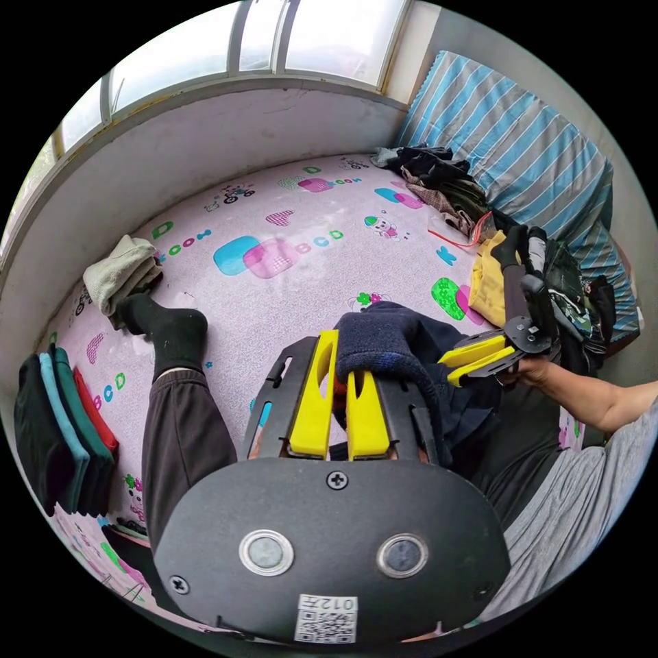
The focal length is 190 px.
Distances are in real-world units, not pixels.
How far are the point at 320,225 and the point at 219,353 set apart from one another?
0.633m

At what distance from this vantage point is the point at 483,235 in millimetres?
881

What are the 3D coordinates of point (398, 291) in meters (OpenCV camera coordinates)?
(0.239, -0.158, 0.661)

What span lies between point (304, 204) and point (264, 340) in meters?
0.690

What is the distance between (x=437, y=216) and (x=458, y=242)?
226 millimetres

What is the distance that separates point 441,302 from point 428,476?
759 mm

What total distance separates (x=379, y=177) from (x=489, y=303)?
1.099m

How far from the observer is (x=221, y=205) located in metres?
0.730

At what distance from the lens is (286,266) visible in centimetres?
63.6

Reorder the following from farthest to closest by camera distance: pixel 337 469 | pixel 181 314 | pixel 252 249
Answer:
pixel 252 249 → pixel 181 314 → pixel 337 469

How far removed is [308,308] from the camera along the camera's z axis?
58.9cm

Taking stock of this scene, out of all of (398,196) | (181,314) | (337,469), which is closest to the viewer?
(337,469)

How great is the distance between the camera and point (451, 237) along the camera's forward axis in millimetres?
866

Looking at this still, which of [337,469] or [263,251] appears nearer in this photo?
[337,469]

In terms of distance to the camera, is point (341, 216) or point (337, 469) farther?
point (341, 216)

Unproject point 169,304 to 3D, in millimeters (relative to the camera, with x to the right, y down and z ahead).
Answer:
(-572, -108, 528)

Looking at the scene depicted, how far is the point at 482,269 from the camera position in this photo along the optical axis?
749 mm

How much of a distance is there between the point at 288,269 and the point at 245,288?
0.525ft

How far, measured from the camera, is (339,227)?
75.4cm

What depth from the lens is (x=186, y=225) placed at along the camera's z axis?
659 mm

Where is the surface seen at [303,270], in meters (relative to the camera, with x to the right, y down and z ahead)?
(-0.098, -0.225, 0.640)

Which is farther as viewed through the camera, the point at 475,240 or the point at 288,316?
the point at 475,240

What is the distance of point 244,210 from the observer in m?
0.728
